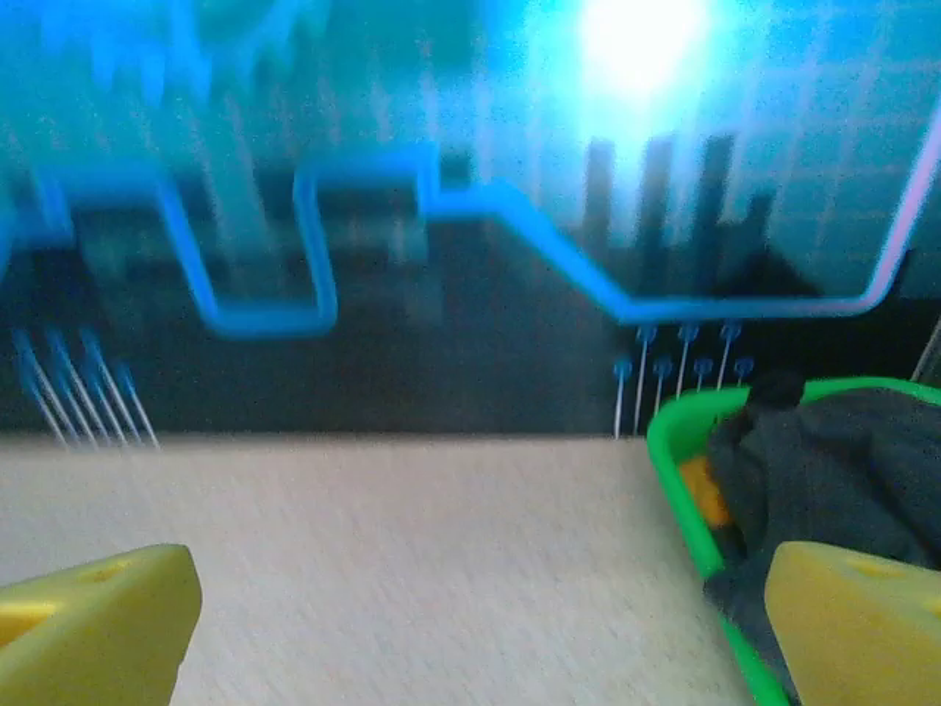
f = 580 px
If this photo were cut into a left photo and a right photo, which one, right or left, would the charcoal-grey shirt seen at (860,484) mostly fit into?
Right.
As a diptych made by cutting this image in two, which panel shows the part of the charcoal-grey shirt seen at (860,484), right or left?
Right.
